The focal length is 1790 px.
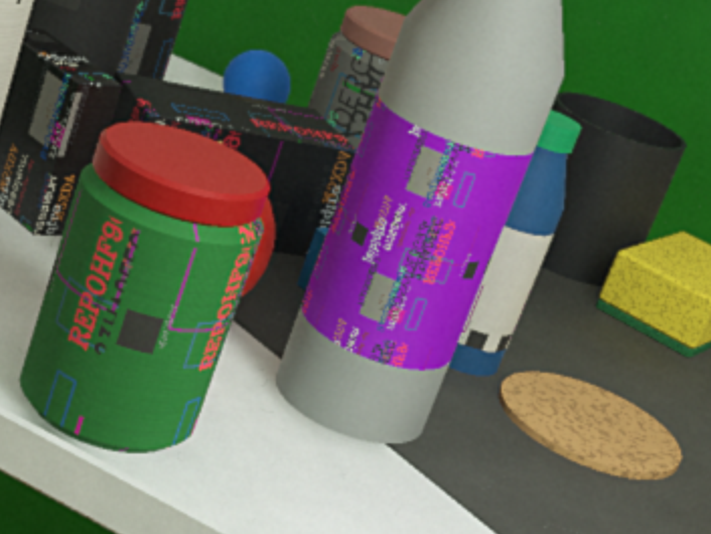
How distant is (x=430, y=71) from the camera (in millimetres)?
778

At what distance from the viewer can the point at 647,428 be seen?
0.955 m

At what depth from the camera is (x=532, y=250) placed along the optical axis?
92.9cm

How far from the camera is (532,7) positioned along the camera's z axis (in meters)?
0.775

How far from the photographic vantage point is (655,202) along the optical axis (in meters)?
1.153

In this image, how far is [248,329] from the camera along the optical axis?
909 mm

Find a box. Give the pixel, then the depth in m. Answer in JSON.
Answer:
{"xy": [47, 131], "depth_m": 0.919}

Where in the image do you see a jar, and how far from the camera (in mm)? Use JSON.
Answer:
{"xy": [144, 287], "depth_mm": 715}

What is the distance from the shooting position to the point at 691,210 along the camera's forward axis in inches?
56.83

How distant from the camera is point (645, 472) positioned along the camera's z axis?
90.0 centimetres

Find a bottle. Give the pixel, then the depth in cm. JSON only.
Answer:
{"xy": [444, 156], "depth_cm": 78.4}

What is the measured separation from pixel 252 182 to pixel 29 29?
273 mm

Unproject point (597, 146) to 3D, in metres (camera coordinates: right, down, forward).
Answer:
(0.151, -0.076, 1.126)

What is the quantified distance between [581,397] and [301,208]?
0.190m

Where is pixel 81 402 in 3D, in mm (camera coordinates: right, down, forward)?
(-113, 56, 735)
